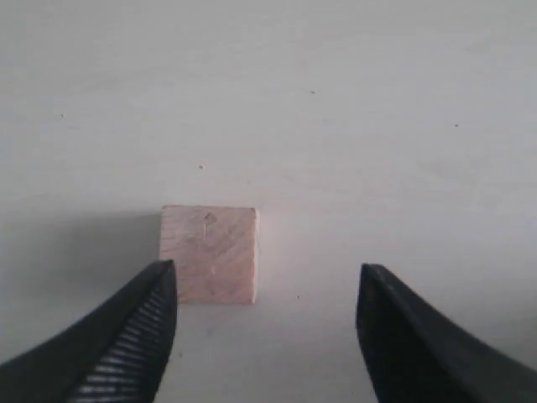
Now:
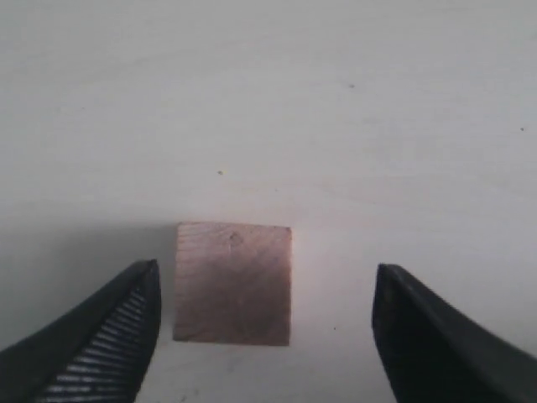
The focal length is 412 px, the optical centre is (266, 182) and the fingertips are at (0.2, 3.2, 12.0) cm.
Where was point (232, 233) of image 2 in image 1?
[206, 214]
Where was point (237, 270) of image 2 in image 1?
[210, 244]
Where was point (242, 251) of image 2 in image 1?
[215, 228]
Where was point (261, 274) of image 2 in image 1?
[230, 246]
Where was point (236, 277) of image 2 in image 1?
[209, 249]
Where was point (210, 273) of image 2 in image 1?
[188, 247]
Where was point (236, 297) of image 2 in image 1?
[209, 266]
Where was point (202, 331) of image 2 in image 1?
[182, 294]
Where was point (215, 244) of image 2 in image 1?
[192, 223]
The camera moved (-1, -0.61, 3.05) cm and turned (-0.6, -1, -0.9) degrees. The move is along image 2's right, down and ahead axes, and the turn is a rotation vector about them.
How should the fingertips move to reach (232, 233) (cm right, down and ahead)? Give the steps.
In image 1: (206, 214)
Lens distortion: small
Corrected for the turn = (206, 214) rotated by (0.6, 1, 0.9) degrees = (213, 209)
Shift in y = 209 - 233 = -24 px
Pixels from centre = 209 - 182 = 27 px
Depth = (focal length * move down - pixels from centre * move ahead) / shift = (412 * (-0.61) - 27 * 3.05) / (-24) = (-251.32 - 82.35) / (-24) = -333.67 / (-24) = 13.9 cm
Right of the camera = (x - centre x) * depth / focal length = (232 - 266) * 13.9 / 412 = -1.1 cm
Down from the camera = (y - centre y) * depth / focal length = (233 - 182) * 13.9 / 412 = 1.7 cm
From the fingertips = (right, down, depth) - fingertips = (-1.1, 1.7, 13.9) - (0.2, 3.2, 12.0) = (-1.3, -1.5, 1.9) cm
Is that point where the fingertips would close? no
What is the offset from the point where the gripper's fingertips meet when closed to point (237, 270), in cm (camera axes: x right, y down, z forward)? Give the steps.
In image 1: (210, 244)
Lens distortion: small
Corrected for the turn = (210, 244) rotated by (0.6, 1, 0.9) degrees = (216, 239)
Shift in y = 239 - 270 = -31 px
Pixels from centre = 239 - 182 = 57 px
Depth = (focal length * move down - pixels from centre * move ahead) / shift = (412 * (-0.61) - 57 * 3.05) / (-31) = (-251.32 - 173.85) / (-31) = -425.17 / (-31) = 13.7 cm
Right of the camera = (x - centre x) * depth / focal length = (237 - 266) * 13.7 / 412 = -1.0 cm
Down from the camera = (y - centre y) * depth / focal length = (270 - 182) * 13.7 / 412 = 2.9 cm
From the fingertips = (right, down, depth) - fingertips = (-1.0, 2.9, 13.7) - (0.2, 3.2, 12.0) = (-1.2, -0.3, 1.7) cm
Is that point where the fingertips would close? no
